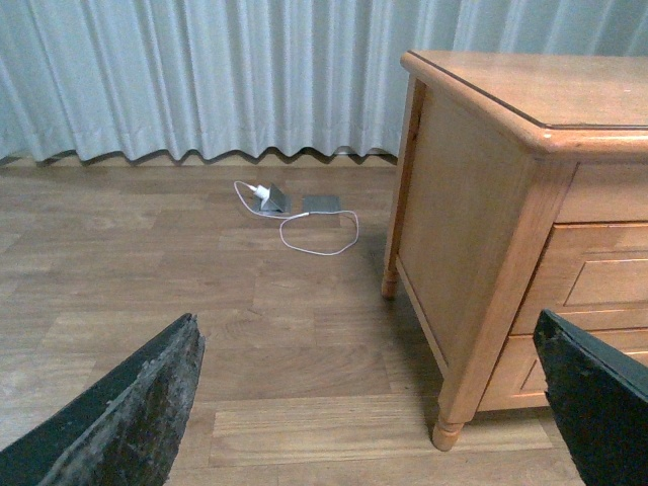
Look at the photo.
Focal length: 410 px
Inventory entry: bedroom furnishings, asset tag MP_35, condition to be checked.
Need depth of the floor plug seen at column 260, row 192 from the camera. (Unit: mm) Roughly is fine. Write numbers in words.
One thousand three hundred thirty-five millimetres
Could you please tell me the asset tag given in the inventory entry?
The asset tag in the entry is MP_35.
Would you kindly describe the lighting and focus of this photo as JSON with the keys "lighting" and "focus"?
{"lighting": "soft and fairly even", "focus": "mostly sharp"}
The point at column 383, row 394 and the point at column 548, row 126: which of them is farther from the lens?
The point at column 383, row 394
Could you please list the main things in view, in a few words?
Wooden cabinet, pale curtain, white charger with cable, grey floor plates, wood-look floor, two dark gripper fingers
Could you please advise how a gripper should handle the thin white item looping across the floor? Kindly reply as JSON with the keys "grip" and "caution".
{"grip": "pinch gently and lift slowly", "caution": "avoid tugging, as it is attached at one end"}
